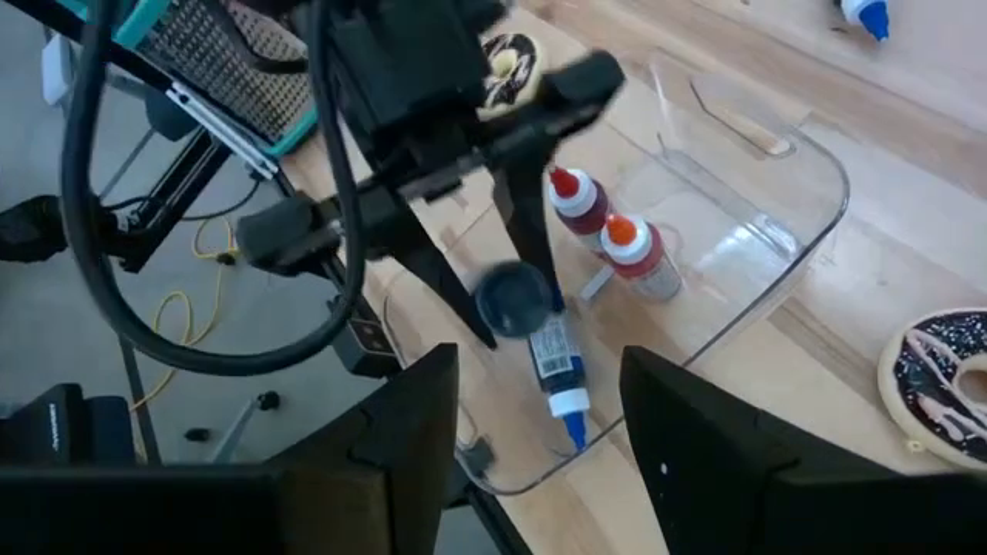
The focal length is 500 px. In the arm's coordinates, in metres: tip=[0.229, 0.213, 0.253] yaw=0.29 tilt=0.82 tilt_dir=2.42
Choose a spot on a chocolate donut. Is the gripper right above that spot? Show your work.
Chocolate donut: pixel (933, 356)
Where the gripper would land: (712, 416)
Gap right in the image ≈ 0.116 m
Gap up in the image ≈ 0.026 m
Image right, in the arm's axes = (cos(yaw), sin(yaw)) = (cos(0.29), sin(0.29)) = (0.958, 0.286)
Image up, in the arm's axes = (-sin(yaw), cos(yaw)) = (-0.286, 0.958)
Move = gap right · image right + gap up · image up = 0.116 · (0.958, 0.286) + 0.026 · (-0.286, 0.958) = (0.104, 0.058) m
Target = tip + move = (0.229, 0.213) + (0.104, 0.058) = (0.333, 0.271) m
Length of the move = √(0.104² + 0.058²) = 0.119 m
Lined up (within 0.02 m)? 0.119 ≥ 0.02, so no
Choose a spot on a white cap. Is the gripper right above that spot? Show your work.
White cap: pixel (566, 401)
Where the gripper would land: (712, 416)
Gap right in the image ≈ -0.089 m
Gap up in the image ≈ 0.011 m
Image right, in the arm's axes = (cos(yaw), sin(yaw)) = (cos(0.29), sin(0.29)) = (0.958, 0.286)
Image up, in the arm's axes = (-sin(yaw), cos(yaw)) = (-0.286, 0.958)
Move = gap right · image right + gap up · image up = -0.089 · (0.958, 0.286) + 0.011 · (-0.286, 0.958) = (-0.088, -0.015) m
Target = tip + move = (0.229, 0.213) + (-0.088, -0.015) = (0.141, 0.198) m
Length of the move = √((-0.088)² + (-0.015)²) = 0.089 m
Lined up (within 0.02 m)? 0.089 ≥ 0.02, so no
